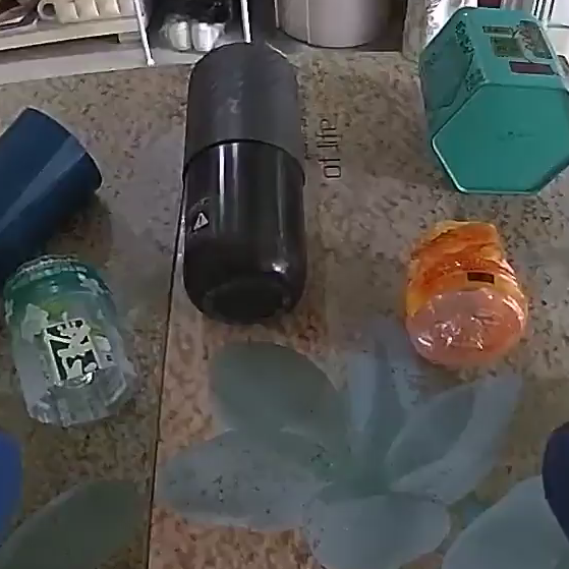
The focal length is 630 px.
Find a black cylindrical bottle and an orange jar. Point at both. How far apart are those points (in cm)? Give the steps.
Black cylindrical bottle: pixel (242, 130), depth ~ 36.4 cm
Orange jar: pixel (463, 295), depth ~ 30.4 cm
Offset in the image plane ~ 14.7 cm
Depth offset = 36.4 - 30.4 = 6.0 cm
Total distance = sqrt(offset in the image plane**2 + depth offset**2) = sqrt(14.7**2 + 6.0**2) = 15.9 cm
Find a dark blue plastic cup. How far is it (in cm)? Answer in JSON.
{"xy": [34, 181], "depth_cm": 37.9}
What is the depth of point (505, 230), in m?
0.41
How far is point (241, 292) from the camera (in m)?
0.33
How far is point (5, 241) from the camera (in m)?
0.37
